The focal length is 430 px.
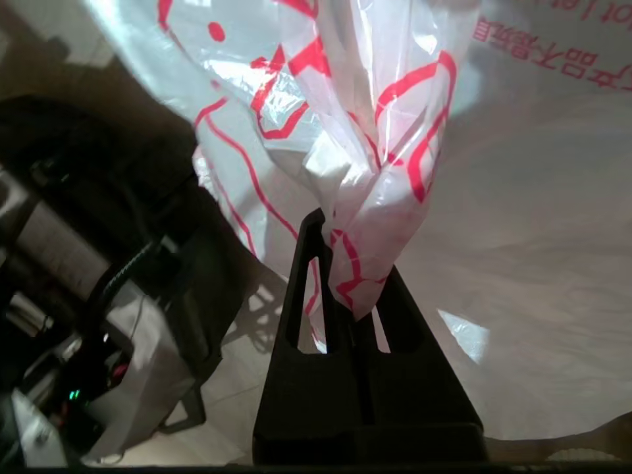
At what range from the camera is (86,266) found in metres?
0.41

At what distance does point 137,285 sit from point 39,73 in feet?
1.33

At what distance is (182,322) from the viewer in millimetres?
479

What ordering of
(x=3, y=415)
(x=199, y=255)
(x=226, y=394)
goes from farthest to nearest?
(x=226, y=394), (x=199, y=255), (x=3, y=415)

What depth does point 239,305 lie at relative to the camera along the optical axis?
747 mm

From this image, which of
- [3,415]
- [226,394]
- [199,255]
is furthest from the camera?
[226,394]

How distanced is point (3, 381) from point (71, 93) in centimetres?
42.5

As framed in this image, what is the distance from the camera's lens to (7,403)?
14.56 inches

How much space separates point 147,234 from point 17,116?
0.22 metres

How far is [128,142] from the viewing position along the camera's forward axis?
62.8 cm

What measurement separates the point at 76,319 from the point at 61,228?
0.335ft

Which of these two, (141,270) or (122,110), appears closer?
(141,270)

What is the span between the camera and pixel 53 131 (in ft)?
1.58

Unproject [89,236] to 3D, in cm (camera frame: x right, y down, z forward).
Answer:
(-23.2, 0.0, 42.2)

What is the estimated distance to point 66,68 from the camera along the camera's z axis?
58.6 cm

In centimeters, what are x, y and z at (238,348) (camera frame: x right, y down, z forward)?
(-16.3, 23.3, 87.5)

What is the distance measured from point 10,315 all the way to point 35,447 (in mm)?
147

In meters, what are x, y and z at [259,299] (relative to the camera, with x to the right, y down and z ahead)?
(-0.102, 0.111, 0.750)

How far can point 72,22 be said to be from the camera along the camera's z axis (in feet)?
1.78

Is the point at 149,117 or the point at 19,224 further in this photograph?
the point at 149,117

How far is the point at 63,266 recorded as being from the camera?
418 millimetres

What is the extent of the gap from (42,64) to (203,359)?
486mm
